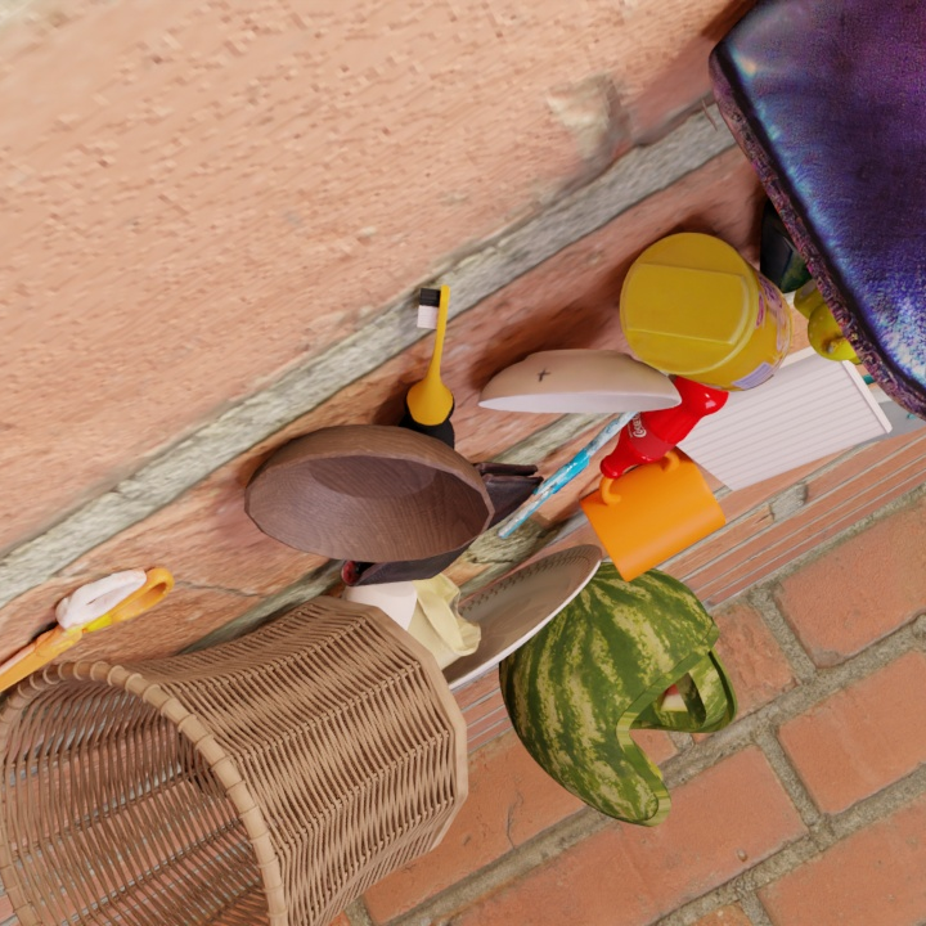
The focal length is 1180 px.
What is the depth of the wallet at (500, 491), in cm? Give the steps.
Edge pixels: (368, 585), (525, 465)
True size: about 12.8 cm
Size in the image = sqrt((525 - 368)^2 + (585 - 465)^2) = 198 px
Depth = focal length * true size / size in the image = 1180 * 12.8 / 198 = 76.3 cm
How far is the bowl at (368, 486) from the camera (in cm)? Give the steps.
Edge pixels: (244, 492), (493, 508)
True size: about 12.0 cm
Size in the image = sqrt((493 - 244)^2 + (508 - 492)^2) = 250 px
Depth = focal length * true size / size in the image = 1180 * 12.0 / 250 = 56.6 cm
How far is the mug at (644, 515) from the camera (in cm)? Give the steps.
Edge pixels: (597, 538), (704, 478)
True size: about 10.0 cm
Size in the image = sqrt((704 - 597)^2 + (538 - 478)^2) = 123 px
Depth = focal length * true size / size in the image = 1180 * 10.0 / 123 = 95.9 cm
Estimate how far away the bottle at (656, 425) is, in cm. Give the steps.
Edge pixels: (603, 476), (709, 386)
True size: about 9.6 cm
Size in the image = sqrt((709 - 603)^2 + (476 - 386)^2) = 139 px
Depth = focal length * true size / size in the image = 1180 * 9.6 / 139 = 81.5 cm
